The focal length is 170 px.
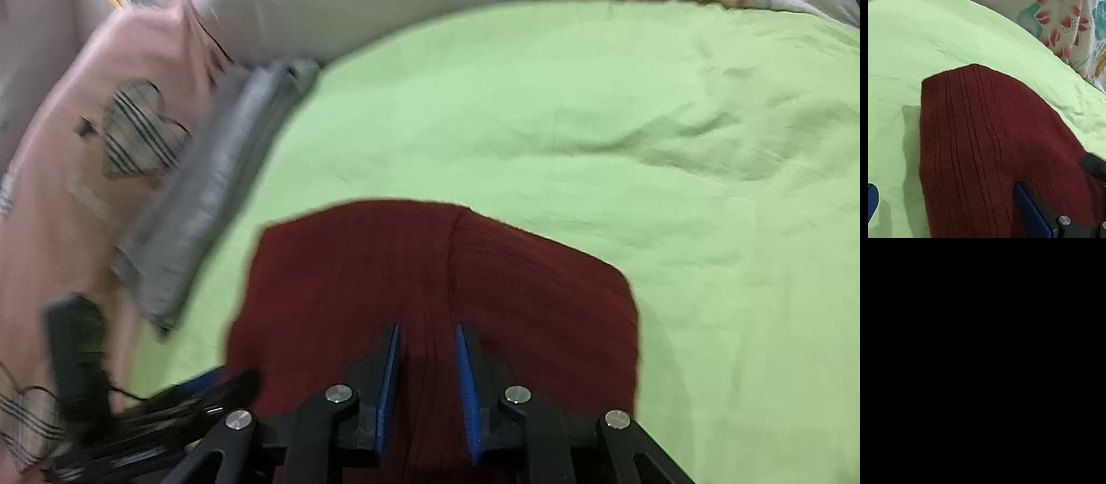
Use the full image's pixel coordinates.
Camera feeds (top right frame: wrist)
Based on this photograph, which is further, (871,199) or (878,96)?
(878,96)

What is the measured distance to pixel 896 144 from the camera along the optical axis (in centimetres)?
13.7

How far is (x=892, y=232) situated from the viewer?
3.76 inches

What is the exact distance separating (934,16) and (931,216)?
310 mm

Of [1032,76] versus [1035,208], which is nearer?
[1035,208]

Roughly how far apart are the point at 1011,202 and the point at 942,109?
0.082m

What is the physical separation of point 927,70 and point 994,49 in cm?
14.6

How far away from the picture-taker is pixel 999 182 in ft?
0.332

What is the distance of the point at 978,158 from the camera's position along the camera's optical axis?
0.105 metres

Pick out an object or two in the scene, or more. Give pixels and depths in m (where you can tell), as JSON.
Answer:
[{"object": "dark red ribbed sweater", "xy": [975, 130], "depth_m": 0.115}, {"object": "floral quilt", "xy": [1088, 17]}]

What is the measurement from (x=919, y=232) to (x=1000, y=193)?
0.073 m

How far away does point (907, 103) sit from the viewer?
0.165 metres

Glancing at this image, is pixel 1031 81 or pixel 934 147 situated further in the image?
pixel 1031 81

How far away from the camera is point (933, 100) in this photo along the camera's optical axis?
0.447 ft

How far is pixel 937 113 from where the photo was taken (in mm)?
128

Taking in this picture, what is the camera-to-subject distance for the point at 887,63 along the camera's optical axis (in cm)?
17.9

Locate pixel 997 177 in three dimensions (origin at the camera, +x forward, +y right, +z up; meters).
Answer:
(0.102, 0.007, -0.035)

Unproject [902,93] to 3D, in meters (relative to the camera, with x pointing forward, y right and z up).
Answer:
(0.169, -0.088, 0.029)
